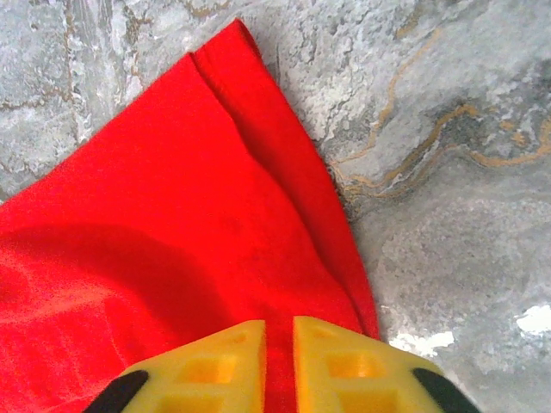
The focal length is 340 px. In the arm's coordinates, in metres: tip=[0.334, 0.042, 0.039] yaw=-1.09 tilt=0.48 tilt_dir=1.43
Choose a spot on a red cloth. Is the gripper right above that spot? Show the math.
Red cloth: at (194, 223)
Going straight down, the gripper lands at: (303, 304)
Error right in the image ≈ -0.040 m
Error up in the image ≈ 0.025 m
Image right, in the arm's axes = (cos(yaw), sin(yaw)) = (cos(-1.09), sin(-1.09)) = (0.462, -0.887)
Image up, in the arm's axes = (-sin(yaw), cos(yaw)) = (0.887, 0.462)
Move = error right × image right + error up × image up = -0.040 × (0.462, -0.887) + 0.025 × (0.887, 0.462) = (0.004, 0.047) m
New position = tip + move = (0.334, 0.042) + (0.004, 0.047) = (0.338, 0.089) m
Distance to move = √(0.004² + 0.047²) = 0.047 m
Lined up (within 0.02 m)? 0.047 ≥ 0.02, so no
